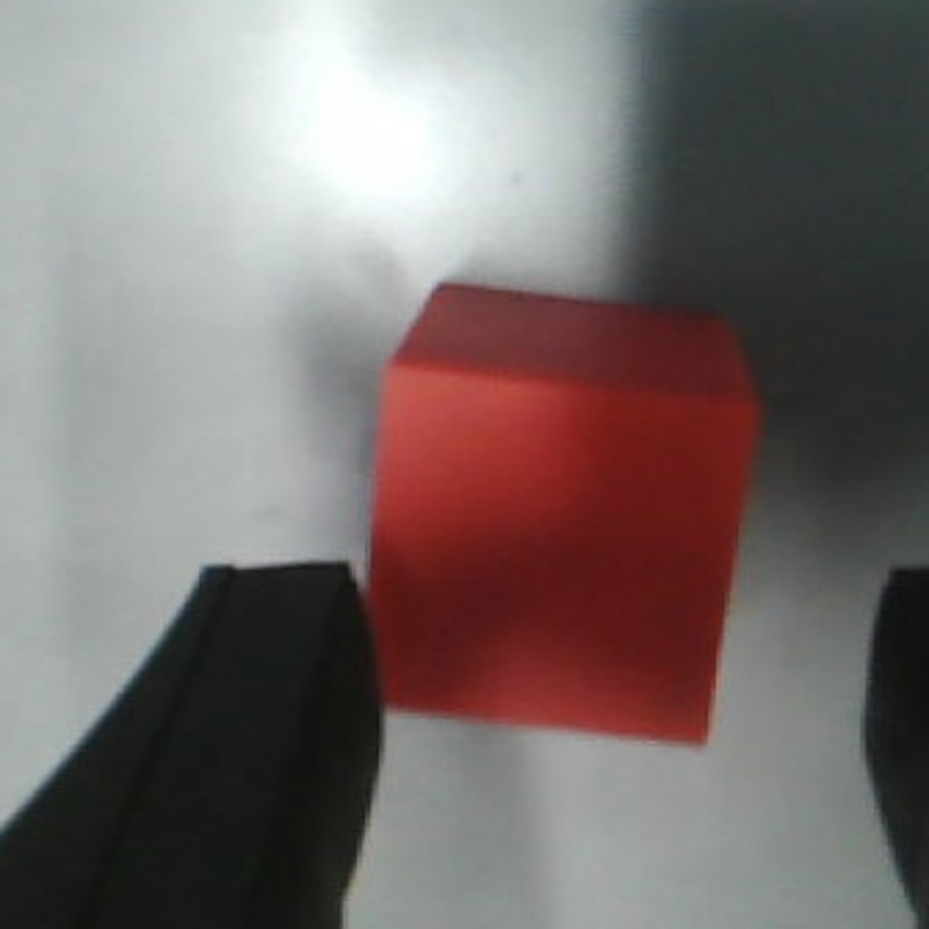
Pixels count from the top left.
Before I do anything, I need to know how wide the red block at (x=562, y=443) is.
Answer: 3 cm
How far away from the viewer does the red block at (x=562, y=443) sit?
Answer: I'd estimate 13 cm.
